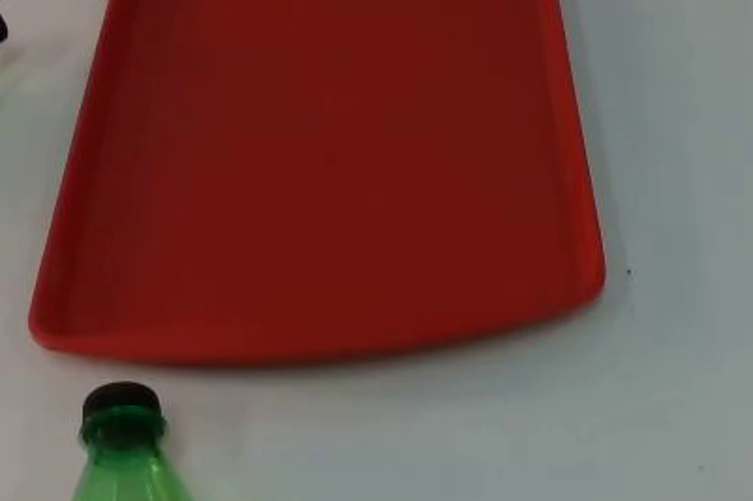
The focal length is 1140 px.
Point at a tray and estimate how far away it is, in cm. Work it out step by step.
Location: (318, 111)
Edge pixels: (70, 151), (573, 85)
Size in pixels = sqrt((573 - 70)^2 + (151 - 85)^2) = 507 px
Real size: about 26.0 cm
Depth = focal length * real size / size in pixels = 1140 * 26.0 / 507 = 58.5 cm
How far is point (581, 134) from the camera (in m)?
0.58
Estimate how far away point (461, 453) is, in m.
0.47
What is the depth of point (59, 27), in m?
0.68
